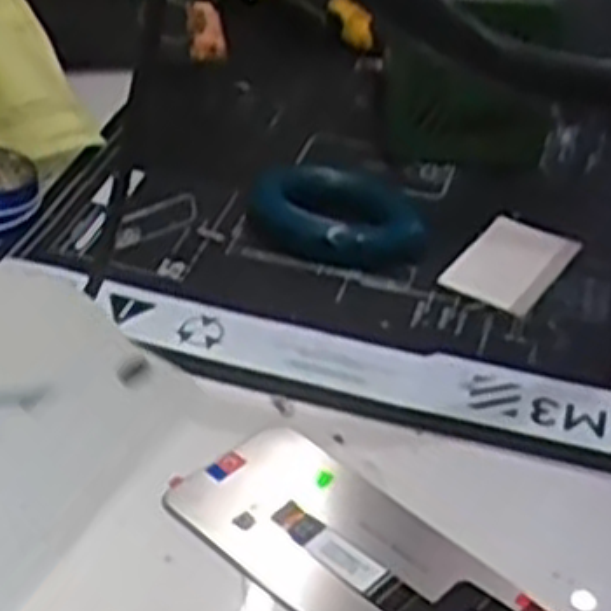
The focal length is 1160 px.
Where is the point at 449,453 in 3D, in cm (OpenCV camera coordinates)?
(6.3, 6.5, 51.0)

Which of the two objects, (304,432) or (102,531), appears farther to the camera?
(304,432)

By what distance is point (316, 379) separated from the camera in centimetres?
53.7

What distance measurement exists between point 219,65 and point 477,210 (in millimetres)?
213

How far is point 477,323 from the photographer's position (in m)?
0.58

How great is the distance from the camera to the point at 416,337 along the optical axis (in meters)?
0.57

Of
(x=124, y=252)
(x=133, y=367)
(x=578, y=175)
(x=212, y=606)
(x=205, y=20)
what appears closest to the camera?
(x=133, y=367)

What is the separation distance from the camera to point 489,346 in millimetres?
576

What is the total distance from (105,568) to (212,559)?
0.04m

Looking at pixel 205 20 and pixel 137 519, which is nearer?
pixel 137 519

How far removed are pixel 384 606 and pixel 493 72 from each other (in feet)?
0.66

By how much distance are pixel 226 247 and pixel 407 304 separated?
0.10m

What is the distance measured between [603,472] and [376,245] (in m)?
0.18

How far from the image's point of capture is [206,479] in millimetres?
479

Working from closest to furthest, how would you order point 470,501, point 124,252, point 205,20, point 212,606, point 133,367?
point 133,367 < point 212,606 < point 470,501 < point 124,252 < point 205,20

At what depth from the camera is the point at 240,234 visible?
628 mm

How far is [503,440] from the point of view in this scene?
1.689 feet

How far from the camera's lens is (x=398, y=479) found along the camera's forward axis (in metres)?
0.49

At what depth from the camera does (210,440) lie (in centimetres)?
49.5

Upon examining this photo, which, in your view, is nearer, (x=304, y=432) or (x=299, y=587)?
(x=299, y=587)

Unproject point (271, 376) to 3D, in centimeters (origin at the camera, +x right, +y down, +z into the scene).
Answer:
(-1.6, 3.3, 53.8)

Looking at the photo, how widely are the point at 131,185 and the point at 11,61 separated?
0.311ft

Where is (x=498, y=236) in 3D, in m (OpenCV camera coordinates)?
(0.105, -0.037, 0.641)
